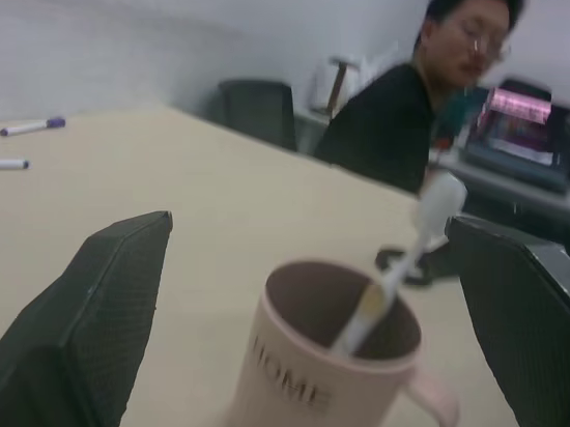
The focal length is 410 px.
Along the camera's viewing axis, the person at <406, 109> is 895 mm out.
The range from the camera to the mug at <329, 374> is 167 mm.
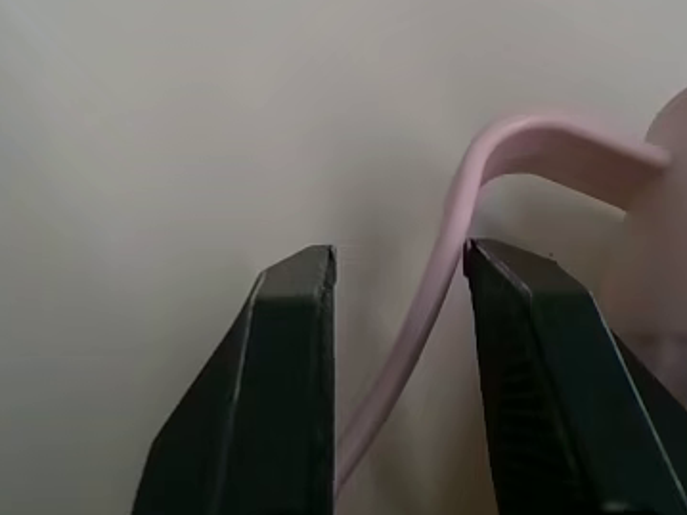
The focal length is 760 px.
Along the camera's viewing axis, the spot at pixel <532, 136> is 101 mm out.
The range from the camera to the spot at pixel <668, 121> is 102 mm.
